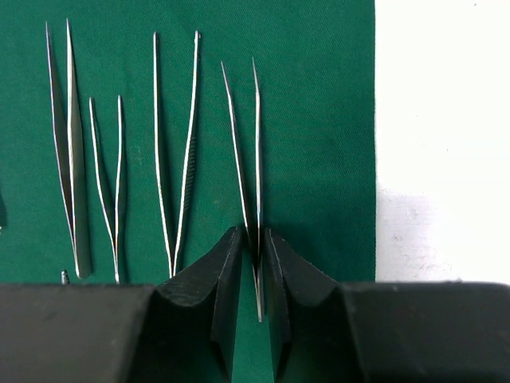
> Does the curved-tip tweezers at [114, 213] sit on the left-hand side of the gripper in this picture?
yes
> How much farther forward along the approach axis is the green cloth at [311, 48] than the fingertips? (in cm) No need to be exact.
5 cm in the pointing direction.
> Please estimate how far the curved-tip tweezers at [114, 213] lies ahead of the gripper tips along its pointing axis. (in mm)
16 mm along the approach axis.
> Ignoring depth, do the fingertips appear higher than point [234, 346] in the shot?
Yes.
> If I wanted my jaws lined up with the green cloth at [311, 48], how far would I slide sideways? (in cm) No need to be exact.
About 3 cm right, I think.
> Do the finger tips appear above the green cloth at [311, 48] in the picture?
No.
